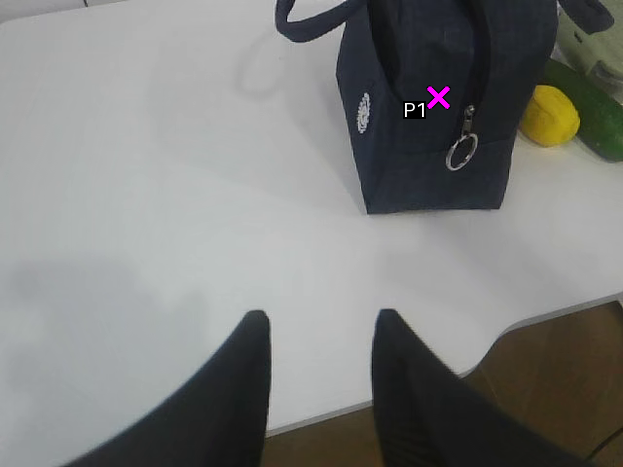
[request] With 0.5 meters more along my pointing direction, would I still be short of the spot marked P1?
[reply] no
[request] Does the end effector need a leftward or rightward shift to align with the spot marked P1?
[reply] right
